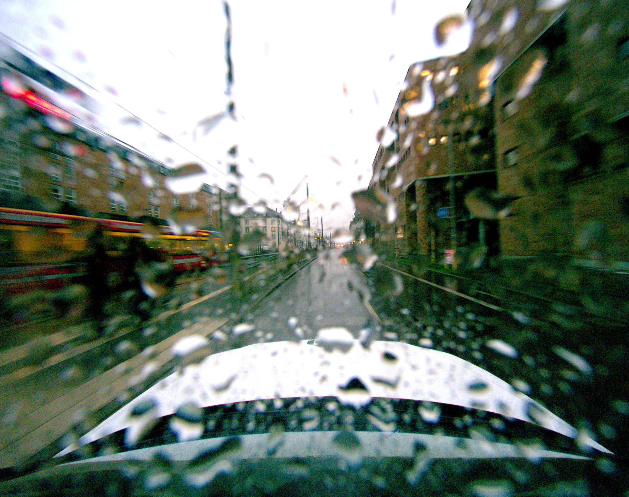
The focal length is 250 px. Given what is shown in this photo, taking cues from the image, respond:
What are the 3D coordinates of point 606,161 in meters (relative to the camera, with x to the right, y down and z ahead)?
(13.39, -3.94, 10.86)

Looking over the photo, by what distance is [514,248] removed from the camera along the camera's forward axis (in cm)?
1635

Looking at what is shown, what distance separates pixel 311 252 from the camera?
30750 mm

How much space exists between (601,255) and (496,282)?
20.6 feet

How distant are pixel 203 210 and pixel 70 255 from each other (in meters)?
61.5

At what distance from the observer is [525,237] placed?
1563 centimetres

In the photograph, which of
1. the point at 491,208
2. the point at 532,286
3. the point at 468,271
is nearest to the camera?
the point at 532,286

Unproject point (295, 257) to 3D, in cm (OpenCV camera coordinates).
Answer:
(-137, 64, 1865)

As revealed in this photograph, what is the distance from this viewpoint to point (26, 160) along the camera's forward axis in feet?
8.44

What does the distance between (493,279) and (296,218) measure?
55.6ft

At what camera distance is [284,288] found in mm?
9671

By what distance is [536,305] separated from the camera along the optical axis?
6.15m

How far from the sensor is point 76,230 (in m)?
9.82

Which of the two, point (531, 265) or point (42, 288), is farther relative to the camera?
point (531, 265)

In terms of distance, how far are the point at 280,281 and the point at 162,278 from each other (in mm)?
5846

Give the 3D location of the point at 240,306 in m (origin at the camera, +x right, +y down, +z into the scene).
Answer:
(-2.01, 1.54, 6.88)

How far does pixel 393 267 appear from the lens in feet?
84.0

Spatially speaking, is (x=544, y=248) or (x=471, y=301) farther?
(x=544, y=248)

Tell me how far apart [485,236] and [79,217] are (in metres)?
29.3

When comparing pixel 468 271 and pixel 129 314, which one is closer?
pixel 129 314

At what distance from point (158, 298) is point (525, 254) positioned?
65.2ft

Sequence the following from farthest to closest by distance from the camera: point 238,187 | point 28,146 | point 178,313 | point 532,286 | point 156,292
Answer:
point 532,286, point 238,187, point 178,313, point 156,292, point 28,146

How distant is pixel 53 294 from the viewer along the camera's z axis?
887cm
